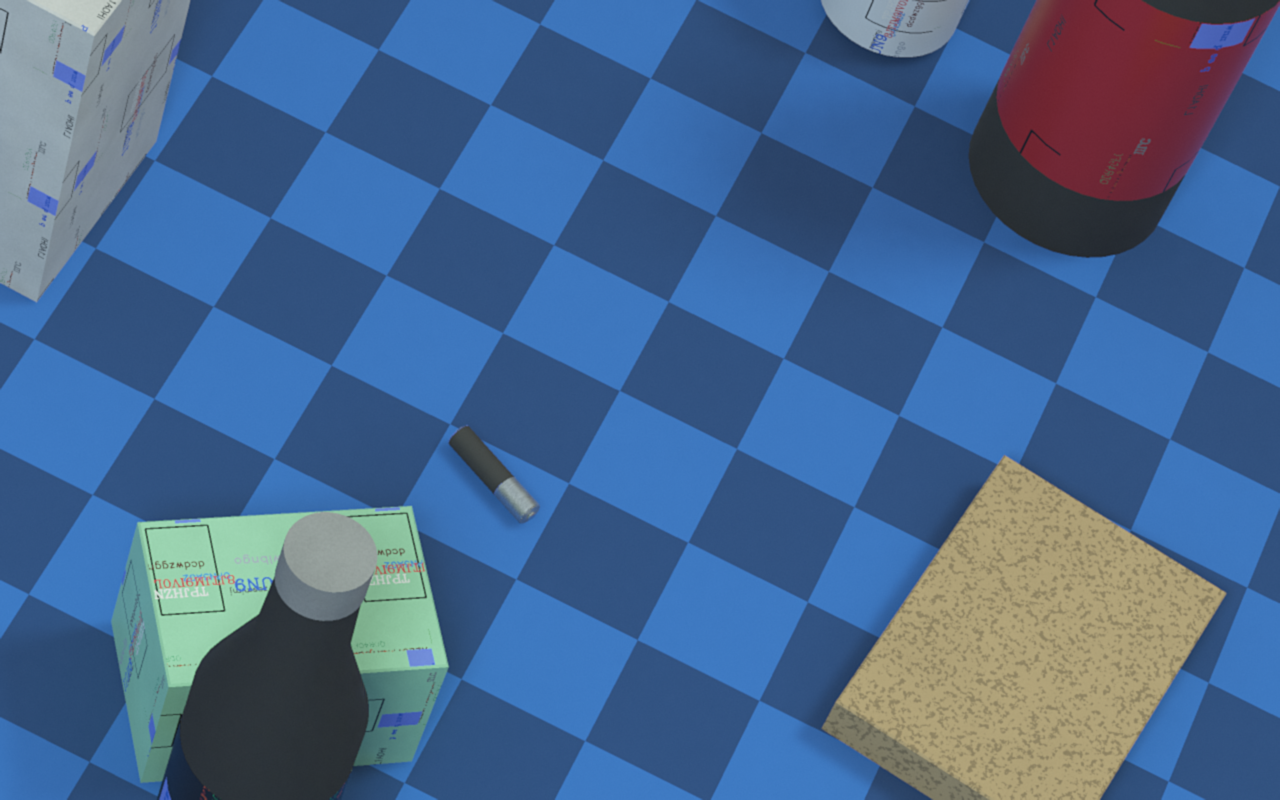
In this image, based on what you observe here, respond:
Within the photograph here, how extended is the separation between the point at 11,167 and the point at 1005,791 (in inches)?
17.34

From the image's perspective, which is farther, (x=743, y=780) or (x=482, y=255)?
(x=482, y=255)

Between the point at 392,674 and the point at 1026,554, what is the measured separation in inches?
11.30

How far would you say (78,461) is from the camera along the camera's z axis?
163.8 centimetres

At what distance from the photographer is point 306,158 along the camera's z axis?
174.7 cm

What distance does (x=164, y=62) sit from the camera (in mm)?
1675

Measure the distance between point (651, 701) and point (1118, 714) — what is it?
18.1 cm

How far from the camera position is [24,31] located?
156.0 centimetres

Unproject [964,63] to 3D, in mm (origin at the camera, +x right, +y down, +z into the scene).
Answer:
(140, -145, 1863)

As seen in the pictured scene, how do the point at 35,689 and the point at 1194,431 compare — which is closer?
the point at 35,689

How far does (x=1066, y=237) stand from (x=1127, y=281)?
0.03 m

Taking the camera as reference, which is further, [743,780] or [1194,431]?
[1194,431]

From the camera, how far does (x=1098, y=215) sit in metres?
1.79

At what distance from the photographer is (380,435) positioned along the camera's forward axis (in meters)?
1.68

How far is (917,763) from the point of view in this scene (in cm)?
163.2

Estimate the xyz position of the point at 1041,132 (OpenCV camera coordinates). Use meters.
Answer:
(0.164, -0.109, 1.771)

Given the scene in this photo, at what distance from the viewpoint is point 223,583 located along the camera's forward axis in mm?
1540
